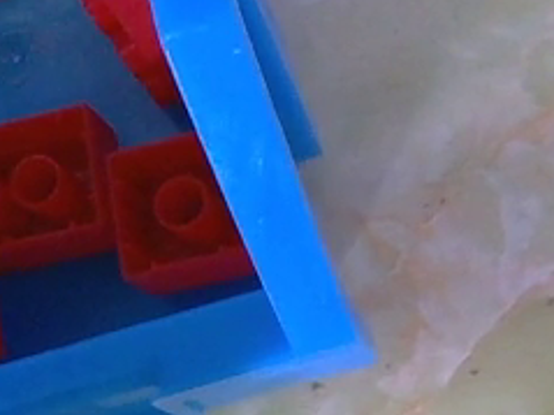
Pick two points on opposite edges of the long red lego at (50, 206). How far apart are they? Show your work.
Real size ≈ 3.5 cm
Opposite edges: (34, 117), (60, 261)
Apparent size = √((60 − 34)² + (261 − 117)²) = 146 px
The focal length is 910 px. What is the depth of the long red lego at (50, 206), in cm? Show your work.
Distance from the camera = focal length × real size / apparent size = 910 × 3.5 / 146 = 21.8 cm
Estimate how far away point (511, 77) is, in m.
0.234
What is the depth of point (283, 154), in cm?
13.6
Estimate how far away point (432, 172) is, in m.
0.231
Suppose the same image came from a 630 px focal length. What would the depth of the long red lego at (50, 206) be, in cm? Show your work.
Distance from the camera = focal length × real size / apparent size = 630 × 3.5 / 146 = 15.1 cm
